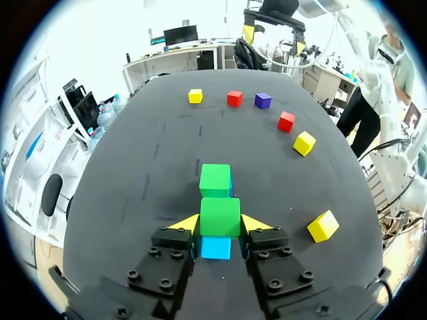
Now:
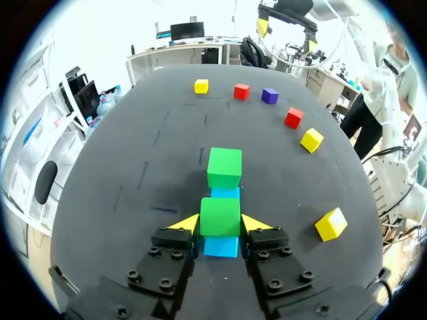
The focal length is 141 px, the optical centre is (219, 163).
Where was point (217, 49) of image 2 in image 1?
[211, 51]
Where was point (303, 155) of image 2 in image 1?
[296, 158]
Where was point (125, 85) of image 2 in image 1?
[123, 94]
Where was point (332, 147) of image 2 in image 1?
[327, 147]
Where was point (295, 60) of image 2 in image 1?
[291, 57]
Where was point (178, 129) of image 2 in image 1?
[175, 141]
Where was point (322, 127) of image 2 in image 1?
[317, 127]
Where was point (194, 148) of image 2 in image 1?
[191, 159]
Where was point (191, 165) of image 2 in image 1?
[188, 175]
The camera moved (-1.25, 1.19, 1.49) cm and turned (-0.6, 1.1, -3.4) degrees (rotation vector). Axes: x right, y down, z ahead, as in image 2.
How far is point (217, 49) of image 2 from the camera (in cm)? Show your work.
Same point in image 1: (211, 51)
Lens distortion: too large to triangulate
Depth by eye ≈ 172.9 cm
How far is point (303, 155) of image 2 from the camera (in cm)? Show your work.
Same point in image 1: (296, 158)
Lens distortion: too large to triangulate
Depth by eye ≈ 21.7 cm
